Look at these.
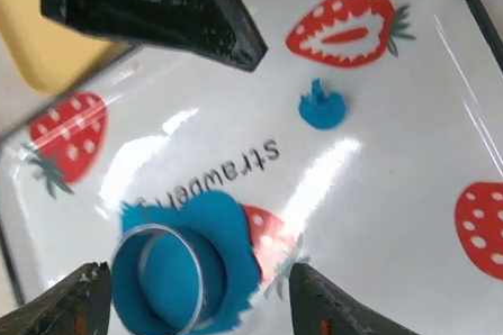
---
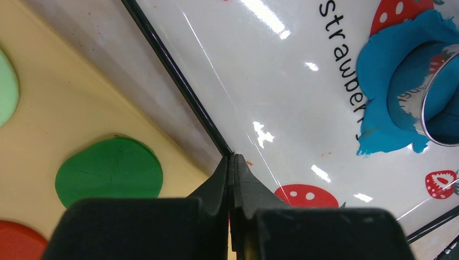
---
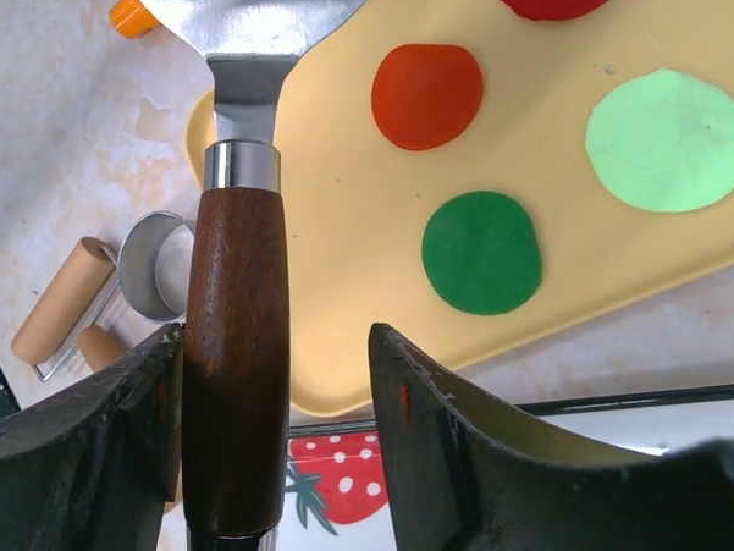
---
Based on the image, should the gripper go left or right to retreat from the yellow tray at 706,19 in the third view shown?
Left.

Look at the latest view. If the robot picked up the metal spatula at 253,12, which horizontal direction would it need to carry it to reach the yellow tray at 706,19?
Right.

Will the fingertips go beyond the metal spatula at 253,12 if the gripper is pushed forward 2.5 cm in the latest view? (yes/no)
No.

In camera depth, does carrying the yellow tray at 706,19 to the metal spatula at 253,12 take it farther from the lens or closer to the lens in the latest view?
Closer.

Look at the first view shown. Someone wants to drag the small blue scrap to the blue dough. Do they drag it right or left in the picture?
Left.

